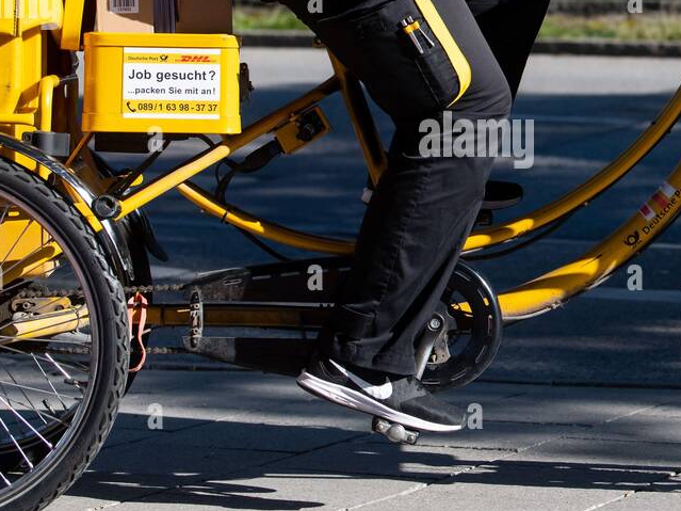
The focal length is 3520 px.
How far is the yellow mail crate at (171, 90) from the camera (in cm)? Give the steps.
Edge pixels: (83, 83), (240, 84)
True span ≈ 32.5 cm
Span in pixels = √((240 - 83)² + (84 - 83)²) = 157 px
Distance = focal length · true span / span in pixels = 3520 · 32.5 / 157 = 728.7 cm
